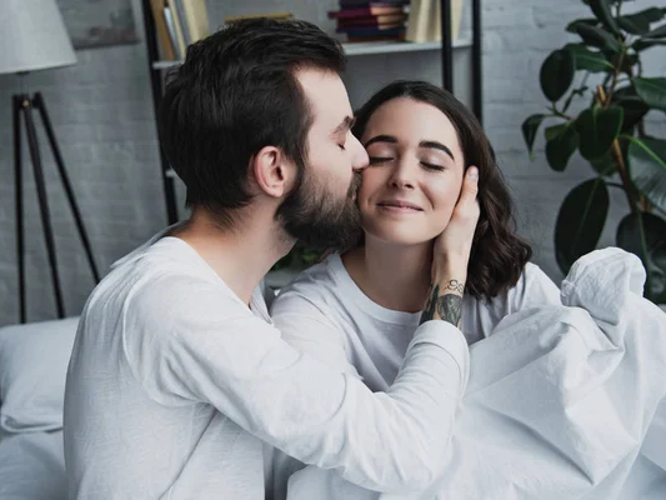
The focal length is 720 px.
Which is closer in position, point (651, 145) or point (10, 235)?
point (651, 145)

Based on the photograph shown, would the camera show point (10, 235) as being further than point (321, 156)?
Yes

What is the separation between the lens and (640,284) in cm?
114

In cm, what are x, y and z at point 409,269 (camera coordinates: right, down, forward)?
(15, 4, 140)

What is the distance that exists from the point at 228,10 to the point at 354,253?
73.4 inches

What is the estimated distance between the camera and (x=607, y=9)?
6.57 feet

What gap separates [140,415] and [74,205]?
2294 mm

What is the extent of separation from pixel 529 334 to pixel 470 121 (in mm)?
478

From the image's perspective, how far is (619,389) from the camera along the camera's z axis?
3.36 ft

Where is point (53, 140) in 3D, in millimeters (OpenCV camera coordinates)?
(-1159, -453, 3024)

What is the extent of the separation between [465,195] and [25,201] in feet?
9.90

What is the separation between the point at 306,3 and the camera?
282 cm

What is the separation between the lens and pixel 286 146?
1138 mm

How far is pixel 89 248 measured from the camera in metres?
3.15

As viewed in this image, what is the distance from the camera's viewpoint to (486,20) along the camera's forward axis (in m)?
2.55

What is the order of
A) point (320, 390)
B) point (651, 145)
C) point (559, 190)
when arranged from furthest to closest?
1. point (559, 190)
2. point (651, 145)
3. point (320, 390)

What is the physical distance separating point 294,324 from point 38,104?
218 cm

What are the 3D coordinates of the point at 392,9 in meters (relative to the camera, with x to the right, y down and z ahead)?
(0.20, -0.81, 2.44)

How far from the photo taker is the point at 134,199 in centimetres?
344

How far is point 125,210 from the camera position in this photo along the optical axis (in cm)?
348

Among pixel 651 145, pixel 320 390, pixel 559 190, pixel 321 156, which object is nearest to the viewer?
pixel 320 390

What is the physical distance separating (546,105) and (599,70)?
456 mm

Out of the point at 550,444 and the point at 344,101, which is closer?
the point at 550,444
